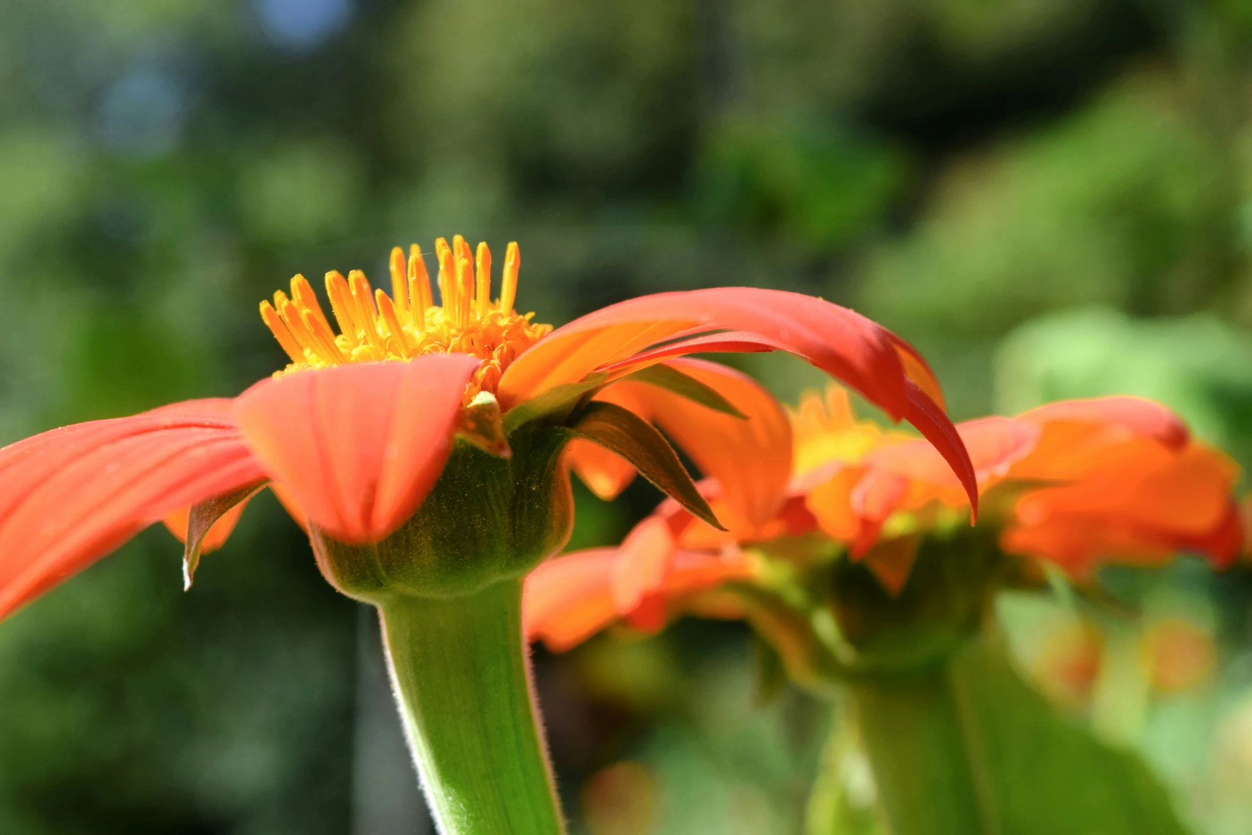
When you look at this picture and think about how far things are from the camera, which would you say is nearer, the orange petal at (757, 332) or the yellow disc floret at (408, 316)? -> Comparing the orange petal at (757, 332) with the yellow disc floret at (408, 316), the nearer to the camera is the orange petal.
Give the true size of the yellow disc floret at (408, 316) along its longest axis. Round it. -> From one end to the other, the yellow disc floret at (408, 316) is roughly 2 centimeters.
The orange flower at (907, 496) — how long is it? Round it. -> The overall length of the orange flower at (907, 496) works out to 6 centimeters.
